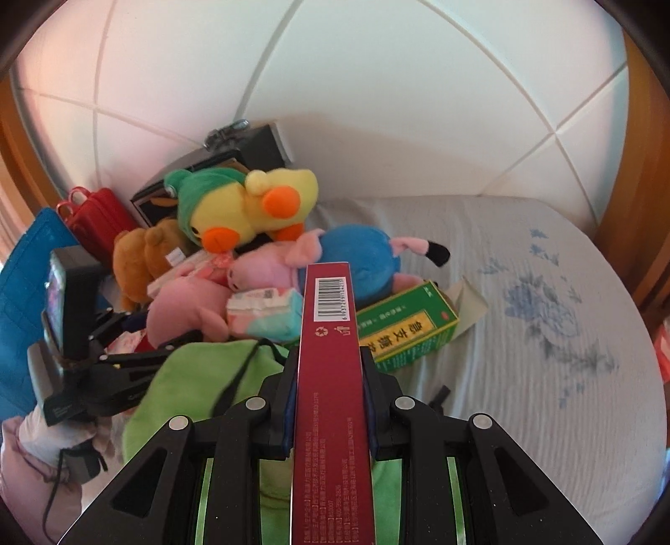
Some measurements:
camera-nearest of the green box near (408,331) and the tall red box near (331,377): tall red box
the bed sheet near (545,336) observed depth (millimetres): 214
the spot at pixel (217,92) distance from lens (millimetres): 351
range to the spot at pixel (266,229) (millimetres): 293
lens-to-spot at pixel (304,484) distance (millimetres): 61
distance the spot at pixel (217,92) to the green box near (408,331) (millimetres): 510
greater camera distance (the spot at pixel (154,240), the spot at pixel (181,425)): spot at pixel (154,240)
